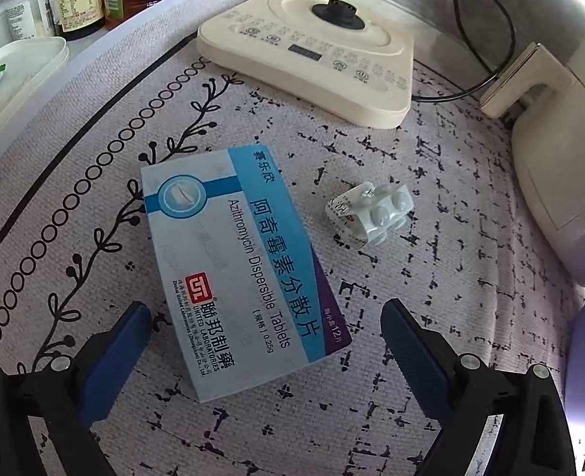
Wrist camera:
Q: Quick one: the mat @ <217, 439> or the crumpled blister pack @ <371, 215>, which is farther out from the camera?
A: The crumpled blister pack.
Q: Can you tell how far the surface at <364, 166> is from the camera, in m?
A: 0.183 m.
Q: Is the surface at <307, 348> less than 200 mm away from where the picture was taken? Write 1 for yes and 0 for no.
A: 1
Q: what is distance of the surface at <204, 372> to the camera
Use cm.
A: 9.2 cm.
